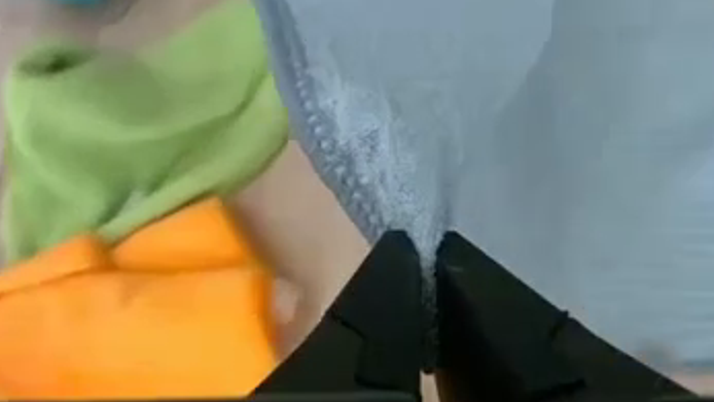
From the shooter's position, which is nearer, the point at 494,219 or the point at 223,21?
the point at 494,219

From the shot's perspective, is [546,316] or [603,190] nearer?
[546,316]

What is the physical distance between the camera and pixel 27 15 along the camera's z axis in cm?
44.9

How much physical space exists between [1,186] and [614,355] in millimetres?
458

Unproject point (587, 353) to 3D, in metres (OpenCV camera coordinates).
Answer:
(0.023, 0.015, 0.067)

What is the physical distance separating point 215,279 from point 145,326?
0.043 meters

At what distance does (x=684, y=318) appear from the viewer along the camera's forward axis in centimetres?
33.1

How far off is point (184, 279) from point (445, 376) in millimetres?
289

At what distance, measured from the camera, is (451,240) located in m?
0.101

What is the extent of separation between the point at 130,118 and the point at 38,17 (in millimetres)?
138

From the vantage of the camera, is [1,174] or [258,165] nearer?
[258,165]

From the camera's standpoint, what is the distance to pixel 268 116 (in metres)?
0.391

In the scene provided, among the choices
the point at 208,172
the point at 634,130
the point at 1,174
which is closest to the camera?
the point at 634,130

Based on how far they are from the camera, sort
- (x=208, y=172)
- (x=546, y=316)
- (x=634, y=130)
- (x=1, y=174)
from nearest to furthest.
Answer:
(x=546, y=316)
(x=634, y=130)
(x=208, y=172)
(x=1, y=174)

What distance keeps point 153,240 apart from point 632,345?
0.856ft

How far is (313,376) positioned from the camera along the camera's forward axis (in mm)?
63

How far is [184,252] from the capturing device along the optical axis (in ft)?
1.225

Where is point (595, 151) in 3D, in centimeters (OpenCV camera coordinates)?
(12.5, -2.6, 34.8)

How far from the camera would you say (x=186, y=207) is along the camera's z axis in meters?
0.389

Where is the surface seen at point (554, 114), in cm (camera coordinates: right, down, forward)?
(10.6, -4.7, 35.4)

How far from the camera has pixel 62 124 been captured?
1.202 feet

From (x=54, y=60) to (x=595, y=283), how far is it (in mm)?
322

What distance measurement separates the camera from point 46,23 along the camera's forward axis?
0.445m
